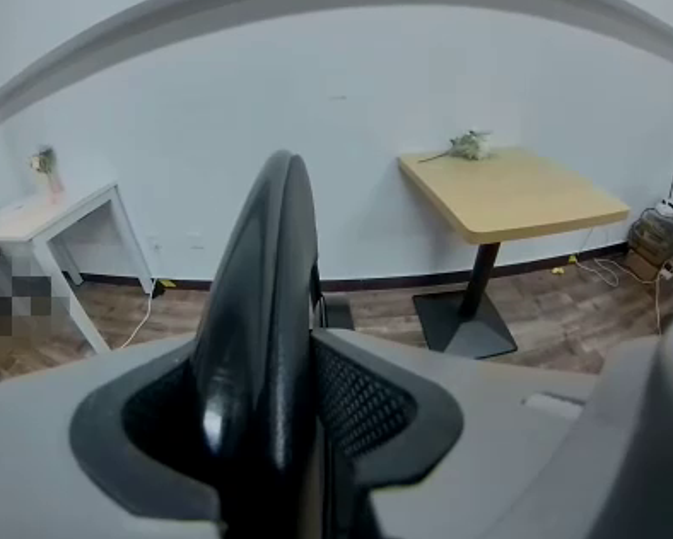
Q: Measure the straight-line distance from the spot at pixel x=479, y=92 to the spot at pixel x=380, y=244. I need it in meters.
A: approx. 0.808 m
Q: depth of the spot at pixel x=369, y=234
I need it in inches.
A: approx. 49.9 in
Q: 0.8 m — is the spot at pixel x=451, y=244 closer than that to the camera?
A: no
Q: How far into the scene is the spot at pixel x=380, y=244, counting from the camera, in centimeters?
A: approx. 130.7 cm
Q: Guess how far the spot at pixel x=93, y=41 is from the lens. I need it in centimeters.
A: approx. 51.1 cm
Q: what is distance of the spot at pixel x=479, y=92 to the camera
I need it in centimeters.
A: approx. 88.7 cm
